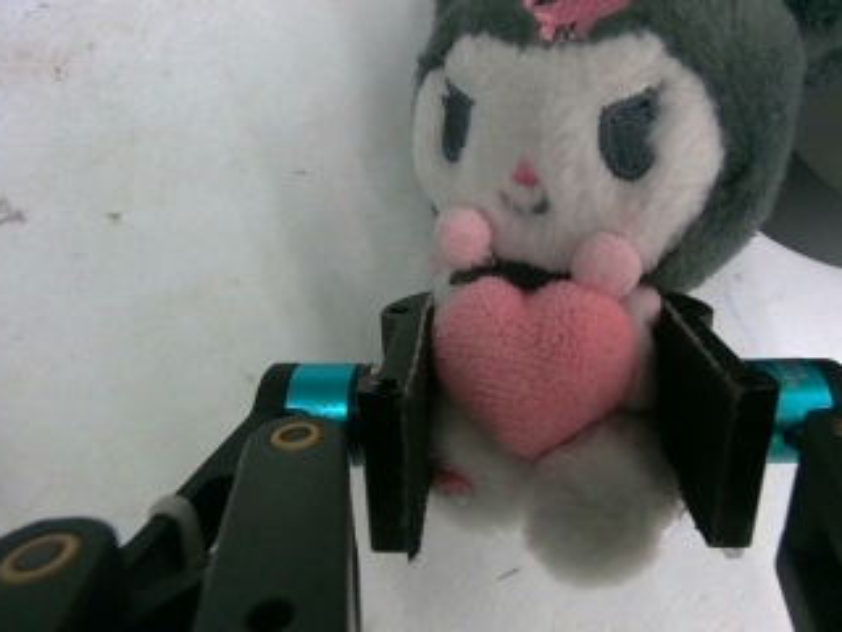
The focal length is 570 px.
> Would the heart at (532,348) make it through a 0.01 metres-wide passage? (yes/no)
no
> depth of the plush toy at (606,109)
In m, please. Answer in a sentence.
Relative to the camera, the plush toy at (606,109) sits at a depth of 0.078 metres.
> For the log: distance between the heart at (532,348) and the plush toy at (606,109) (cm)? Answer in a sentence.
The heart at (532,348) and the plush toy at (606,109) sit about 3.5 centimetres from each other.
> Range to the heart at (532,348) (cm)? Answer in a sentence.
The distance between the lens and the heart at (532,348) is 7.1 centimetres.
